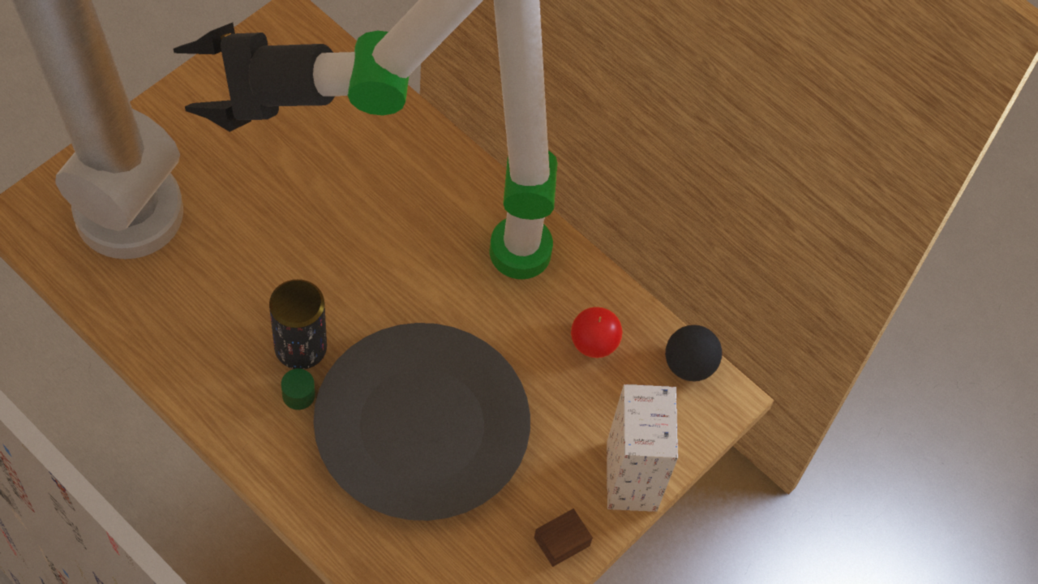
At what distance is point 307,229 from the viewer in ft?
7.291

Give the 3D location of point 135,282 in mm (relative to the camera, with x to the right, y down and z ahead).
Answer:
(-489, -12, 2166)

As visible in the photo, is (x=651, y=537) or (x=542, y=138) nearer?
(x=542, y=138)

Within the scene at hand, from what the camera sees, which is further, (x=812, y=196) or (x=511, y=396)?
(x=812, y=196)

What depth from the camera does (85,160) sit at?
2.045 m

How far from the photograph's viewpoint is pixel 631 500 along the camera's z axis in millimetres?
2035

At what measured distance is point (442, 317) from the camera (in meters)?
2.174

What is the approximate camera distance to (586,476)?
81.98 inches

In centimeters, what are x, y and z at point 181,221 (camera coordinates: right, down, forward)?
(-43.9, -9.1, 220.7)

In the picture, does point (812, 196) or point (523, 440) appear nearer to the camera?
point (523, 440)

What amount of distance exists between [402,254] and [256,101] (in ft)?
1.288

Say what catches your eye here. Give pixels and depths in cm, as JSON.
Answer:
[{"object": "ball", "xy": [693, 353], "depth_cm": 209.9}, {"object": "cylinder", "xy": [298, 388], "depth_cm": 207.4}]

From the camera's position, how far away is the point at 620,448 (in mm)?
1958

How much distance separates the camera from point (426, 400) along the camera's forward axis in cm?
211.2

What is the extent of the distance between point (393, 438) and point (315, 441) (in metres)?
0.096

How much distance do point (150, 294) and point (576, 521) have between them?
2.024ft

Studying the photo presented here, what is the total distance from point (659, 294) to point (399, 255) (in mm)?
723

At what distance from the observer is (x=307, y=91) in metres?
1.834
